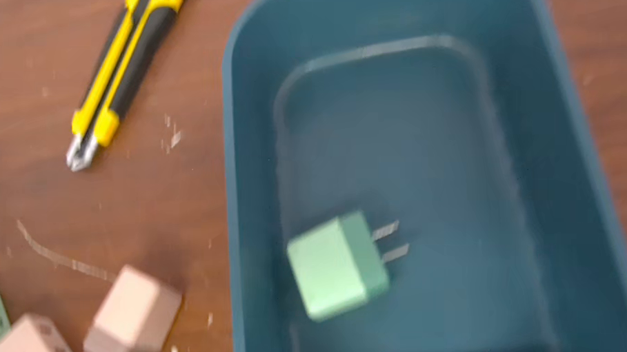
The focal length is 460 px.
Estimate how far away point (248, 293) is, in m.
0.221
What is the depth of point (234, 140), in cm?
24.2
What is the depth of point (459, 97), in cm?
28.5
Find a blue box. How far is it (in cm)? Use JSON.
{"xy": [246, 211], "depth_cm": 23.9}
